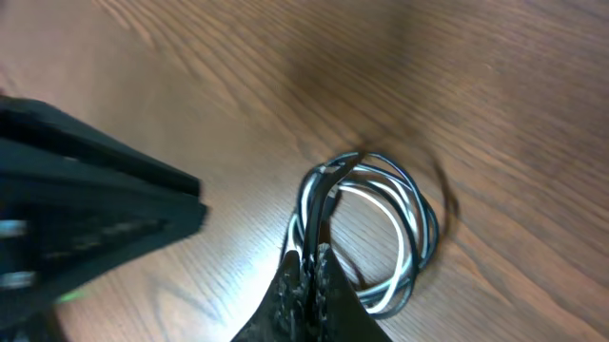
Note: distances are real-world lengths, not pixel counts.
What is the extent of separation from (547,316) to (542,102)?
0.148 metres

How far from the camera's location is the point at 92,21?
446 mm

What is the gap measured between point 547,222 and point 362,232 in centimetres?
12.9

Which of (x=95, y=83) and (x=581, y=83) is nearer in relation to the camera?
(x=581, y=83)

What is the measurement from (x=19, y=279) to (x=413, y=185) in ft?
0.761

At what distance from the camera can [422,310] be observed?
0.771 ft

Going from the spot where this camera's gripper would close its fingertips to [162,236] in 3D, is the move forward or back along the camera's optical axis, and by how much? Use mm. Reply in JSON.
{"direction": "forward", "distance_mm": 34}

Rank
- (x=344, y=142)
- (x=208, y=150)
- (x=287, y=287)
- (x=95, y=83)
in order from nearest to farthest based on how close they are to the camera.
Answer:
(x=287, y=287)
(x=344, y=142)
(x=208, y=150)
(x=95, y=83)

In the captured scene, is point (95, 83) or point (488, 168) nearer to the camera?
point (488, 168)

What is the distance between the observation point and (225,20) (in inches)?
13.56

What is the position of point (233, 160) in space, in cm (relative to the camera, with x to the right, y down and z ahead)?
(-7.0, -1.0, 32.0)

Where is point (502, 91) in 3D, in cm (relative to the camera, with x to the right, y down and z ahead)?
(15.0, -5.8, 22.9)

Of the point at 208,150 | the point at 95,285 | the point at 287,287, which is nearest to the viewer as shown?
the point at 287,287

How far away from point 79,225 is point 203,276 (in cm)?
22.5

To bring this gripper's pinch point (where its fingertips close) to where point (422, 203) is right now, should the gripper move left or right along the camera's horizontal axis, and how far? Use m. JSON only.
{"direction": "right", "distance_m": 0.094}

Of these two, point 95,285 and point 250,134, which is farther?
point 95,285

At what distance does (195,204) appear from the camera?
0.131 m

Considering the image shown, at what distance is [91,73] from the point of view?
43.3 centimetres

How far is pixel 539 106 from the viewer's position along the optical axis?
8.60 inches

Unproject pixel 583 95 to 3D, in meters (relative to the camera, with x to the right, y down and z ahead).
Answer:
(0.193, -0.051, 0.209)

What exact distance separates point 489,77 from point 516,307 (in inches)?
6.59

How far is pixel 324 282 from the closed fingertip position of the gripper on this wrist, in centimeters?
2.5

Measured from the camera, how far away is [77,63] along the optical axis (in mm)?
450

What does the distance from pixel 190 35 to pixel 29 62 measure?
13.76 inches

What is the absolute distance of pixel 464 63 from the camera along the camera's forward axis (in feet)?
0.792

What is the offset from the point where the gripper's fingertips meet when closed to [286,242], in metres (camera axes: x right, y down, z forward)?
(-0.013, 0.033, 0.191)

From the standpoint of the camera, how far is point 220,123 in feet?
1.089
